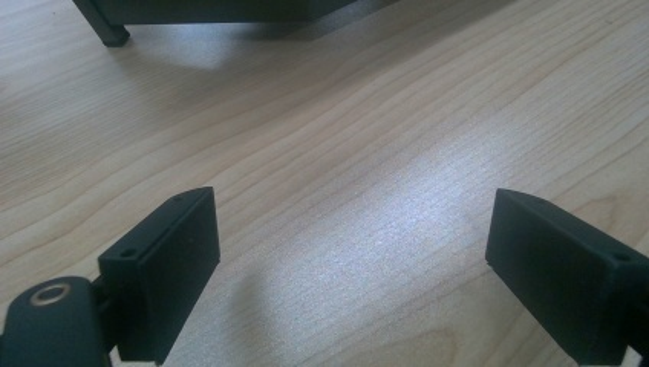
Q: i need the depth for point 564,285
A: 2.7 in
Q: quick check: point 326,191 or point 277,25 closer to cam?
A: point 326,191
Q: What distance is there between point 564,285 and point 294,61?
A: 5.8 in
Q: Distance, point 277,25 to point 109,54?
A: 3.9 in
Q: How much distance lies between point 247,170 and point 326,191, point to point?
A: 1.3 in
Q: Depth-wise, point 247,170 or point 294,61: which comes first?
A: point 247,170
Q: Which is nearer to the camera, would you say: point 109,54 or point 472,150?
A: point 472,150
